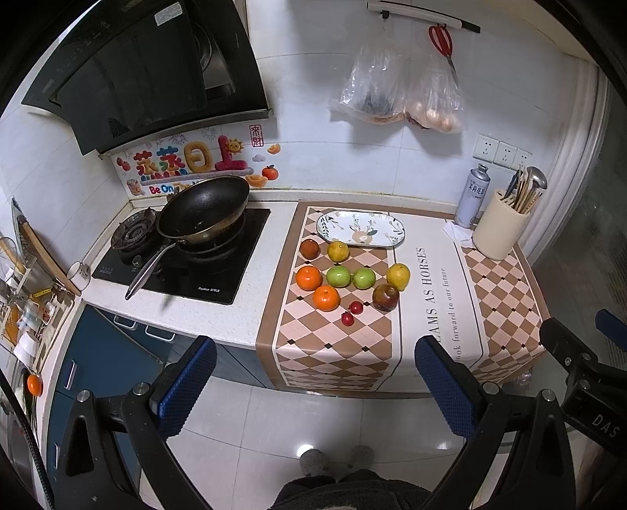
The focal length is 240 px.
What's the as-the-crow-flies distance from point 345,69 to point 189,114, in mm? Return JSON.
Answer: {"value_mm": 482}
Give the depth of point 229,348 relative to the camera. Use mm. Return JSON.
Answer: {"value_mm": 584}
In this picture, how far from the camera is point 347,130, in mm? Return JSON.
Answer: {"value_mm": 664}
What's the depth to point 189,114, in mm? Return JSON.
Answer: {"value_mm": 558}
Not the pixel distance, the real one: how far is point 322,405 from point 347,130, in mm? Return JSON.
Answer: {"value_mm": 1224}
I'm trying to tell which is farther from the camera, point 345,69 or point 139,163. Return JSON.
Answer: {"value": "point 139,163"}
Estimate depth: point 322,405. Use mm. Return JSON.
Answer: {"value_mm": 1099}
